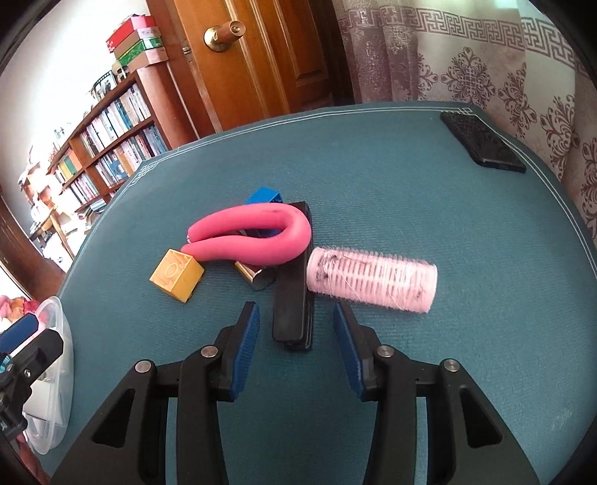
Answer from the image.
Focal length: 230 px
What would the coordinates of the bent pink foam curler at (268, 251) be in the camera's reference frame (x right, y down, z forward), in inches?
(-0.5, 0.1, 4.7)
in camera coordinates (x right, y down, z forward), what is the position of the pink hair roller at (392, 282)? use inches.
(1.9, 0.7, 4.2)
